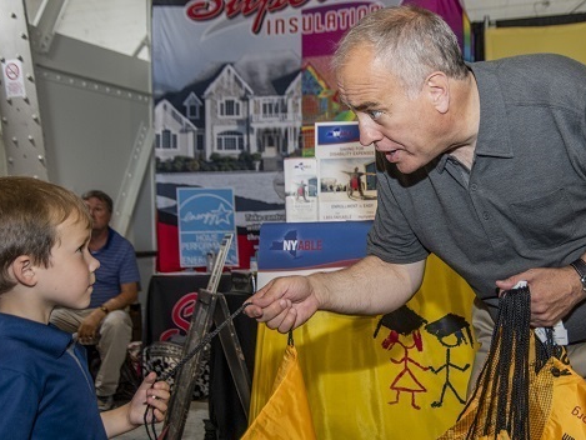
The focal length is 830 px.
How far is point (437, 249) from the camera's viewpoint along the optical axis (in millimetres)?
2202

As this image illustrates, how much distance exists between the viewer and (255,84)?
719cm

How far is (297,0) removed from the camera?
702cm

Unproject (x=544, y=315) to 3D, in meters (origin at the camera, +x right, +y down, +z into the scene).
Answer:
(0.57, 0.22, 1.88)

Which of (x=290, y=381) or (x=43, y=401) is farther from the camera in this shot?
(x=290, y=381)

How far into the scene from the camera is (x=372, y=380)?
11.3 feet

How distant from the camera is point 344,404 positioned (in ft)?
11.4

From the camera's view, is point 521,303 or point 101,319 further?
point 101,319

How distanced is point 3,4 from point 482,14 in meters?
3.79

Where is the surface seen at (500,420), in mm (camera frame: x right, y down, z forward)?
(463, 448, 1850)

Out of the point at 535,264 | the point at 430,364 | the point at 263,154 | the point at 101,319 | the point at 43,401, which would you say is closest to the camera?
the point at 43,401

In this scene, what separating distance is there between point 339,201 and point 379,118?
1.82 metres

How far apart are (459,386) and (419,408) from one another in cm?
19

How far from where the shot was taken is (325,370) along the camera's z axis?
3.50 metres

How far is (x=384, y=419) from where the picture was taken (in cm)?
344

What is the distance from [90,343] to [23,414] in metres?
4.12

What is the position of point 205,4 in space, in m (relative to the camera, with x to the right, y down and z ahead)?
(-0.77, -1.90, 7.33)

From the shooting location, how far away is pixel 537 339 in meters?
1.96

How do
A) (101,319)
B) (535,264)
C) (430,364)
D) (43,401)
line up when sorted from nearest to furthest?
1. (43,401)
2. (535,264)
3. (430,364)
4. (101,319)

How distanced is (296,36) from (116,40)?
2.04m

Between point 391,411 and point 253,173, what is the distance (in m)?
4.00

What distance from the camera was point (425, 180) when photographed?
7.14 ft

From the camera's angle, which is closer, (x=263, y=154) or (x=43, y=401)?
(x=43, y=401)
